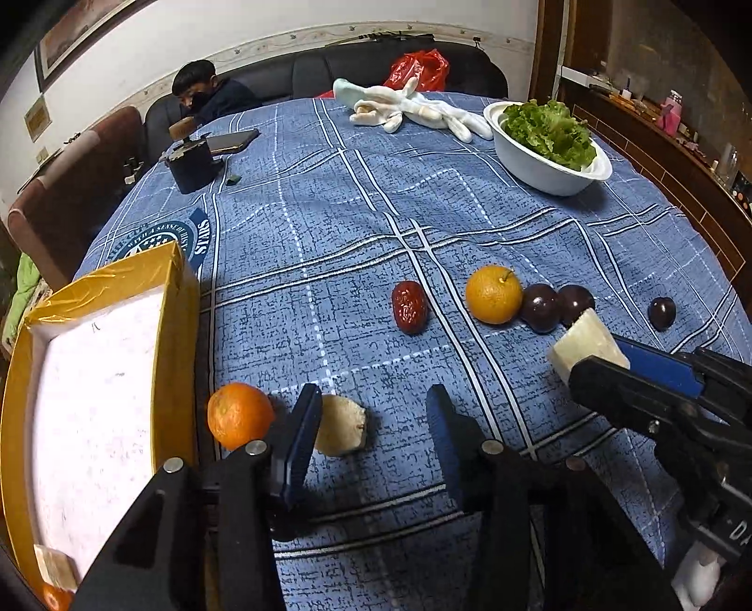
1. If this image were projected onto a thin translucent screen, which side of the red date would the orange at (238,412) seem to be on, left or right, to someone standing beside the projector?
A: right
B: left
B: left
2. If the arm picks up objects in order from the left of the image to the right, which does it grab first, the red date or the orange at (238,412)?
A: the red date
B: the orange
B: the orange
